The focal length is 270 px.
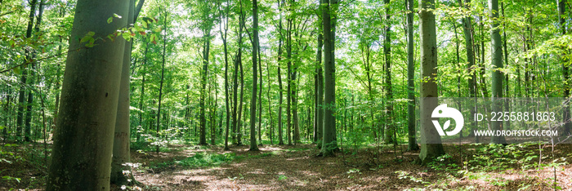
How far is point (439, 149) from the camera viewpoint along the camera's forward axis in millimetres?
7086

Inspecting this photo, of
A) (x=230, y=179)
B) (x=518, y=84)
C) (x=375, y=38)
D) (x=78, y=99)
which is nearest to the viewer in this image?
(x=78, y=99)

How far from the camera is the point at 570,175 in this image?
192 inches

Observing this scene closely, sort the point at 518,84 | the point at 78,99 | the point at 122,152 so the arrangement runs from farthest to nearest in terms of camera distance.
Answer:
the point at 518,84
the point at 122,152
the point at 78,99

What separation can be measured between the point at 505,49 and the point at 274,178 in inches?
630

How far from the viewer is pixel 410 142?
34.7 ft

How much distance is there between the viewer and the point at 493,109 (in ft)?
30.2

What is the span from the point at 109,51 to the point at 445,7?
17.7 ft

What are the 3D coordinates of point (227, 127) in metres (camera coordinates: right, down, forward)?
(-3.43, 1.89, 15.81)

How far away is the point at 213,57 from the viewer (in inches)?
878

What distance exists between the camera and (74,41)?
209cm

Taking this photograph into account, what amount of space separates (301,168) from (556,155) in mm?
7276

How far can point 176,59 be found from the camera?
18.9 meters

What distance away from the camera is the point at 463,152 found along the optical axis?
826 cm

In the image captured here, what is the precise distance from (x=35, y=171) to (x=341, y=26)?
53.5 ft

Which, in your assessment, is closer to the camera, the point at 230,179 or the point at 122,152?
the point at 122,152

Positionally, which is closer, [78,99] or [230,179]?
[78,99]

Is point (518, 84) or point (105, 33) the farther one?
point (518, 84)

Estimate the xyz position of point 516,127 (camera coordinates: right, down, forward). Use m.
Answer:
(11.74, 1.65, 13.77)

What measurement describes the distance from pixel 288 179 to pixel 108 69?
6328 mm

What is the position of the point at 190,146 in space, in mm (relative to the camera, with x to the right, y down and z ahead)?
(-6713, 3602, 19016)

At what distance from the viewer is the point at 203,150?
1620cm

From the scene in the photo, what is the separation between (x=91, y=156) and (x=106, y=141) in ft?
0.49
